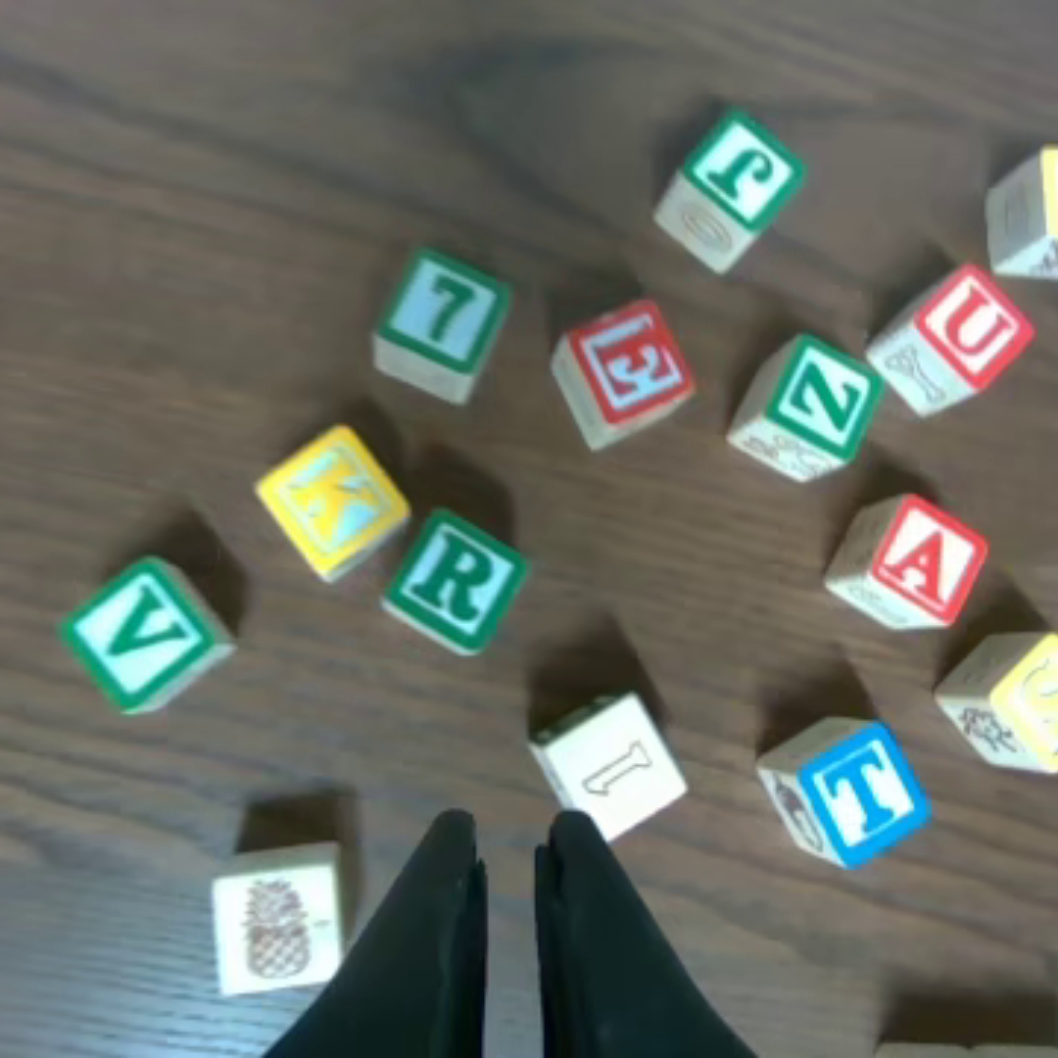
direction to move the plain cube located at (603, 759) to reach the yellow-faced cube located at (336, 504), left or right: left
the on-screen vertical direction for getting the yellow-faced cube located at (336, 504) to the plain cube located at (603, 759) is down
